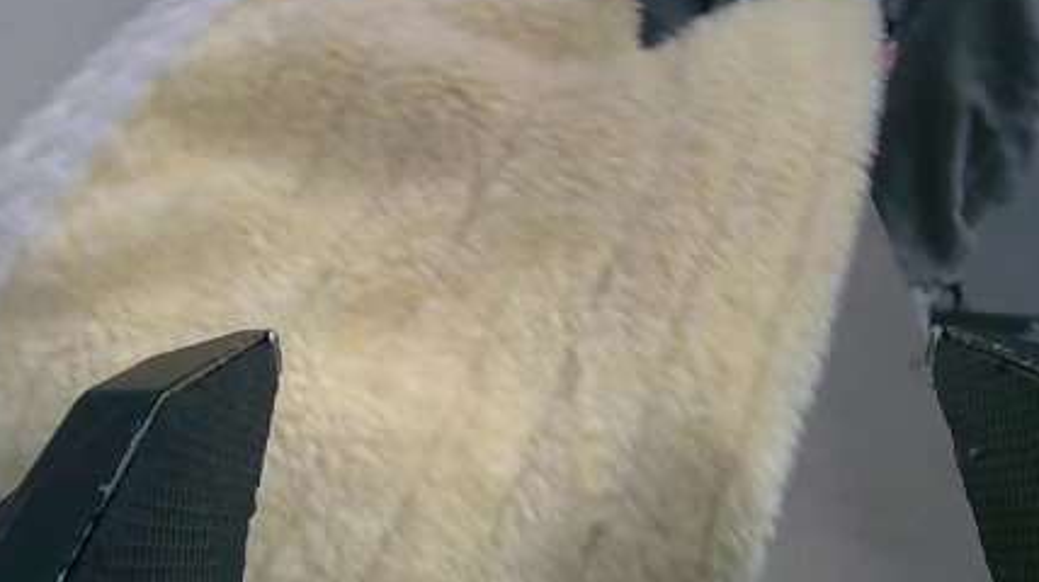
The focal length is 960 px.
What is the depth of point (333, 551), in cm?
11.4
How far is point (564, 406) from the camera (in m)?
0.125
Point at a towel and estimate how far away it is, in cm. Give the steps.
Location: (537, 248)
Opposite edges: (88, 60), (795, 446)
Apparent span = sqrt((795 - 88)**2 + (446 - 60)**2) = 806 px
Actual span ~ 11.2 cm
Depth = focal length * actual span / apparent span = 960 * 11.2 / 806 = 13.3 cm
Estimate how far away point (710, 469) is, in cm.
11.9
